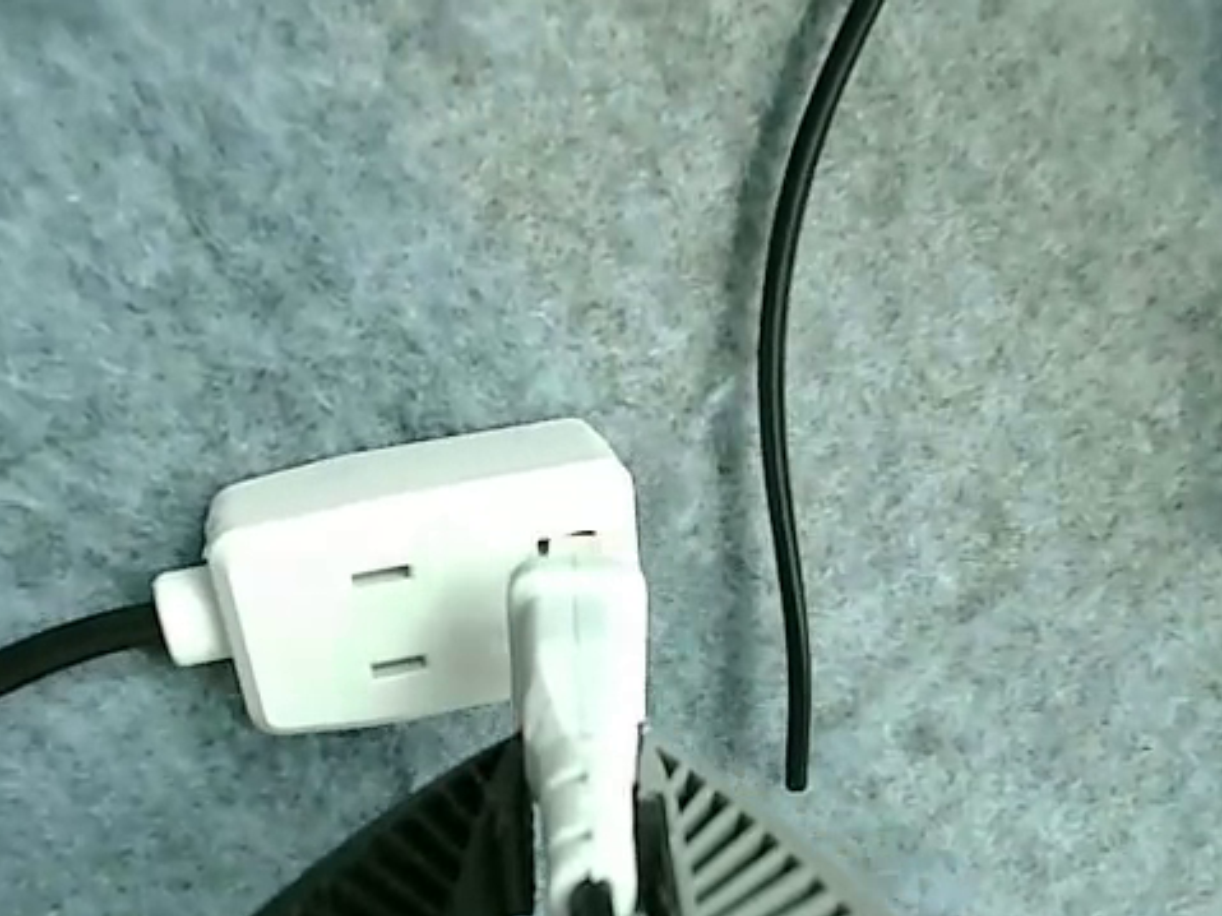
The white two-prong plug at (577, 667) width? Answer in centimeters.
Approximately 1.2 centimeters
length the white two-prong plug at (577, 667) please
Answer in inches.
Approximately 1.3 inches
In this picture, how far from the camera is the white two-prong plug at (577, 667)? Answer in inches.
Approximately 4.6 inches
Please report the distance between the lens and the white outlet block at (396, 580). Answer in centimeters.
Approximately 13.3 centimeters
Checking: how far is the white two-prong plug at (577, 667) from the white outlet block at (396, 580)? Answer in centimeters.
Approximately 2.9 centimeters
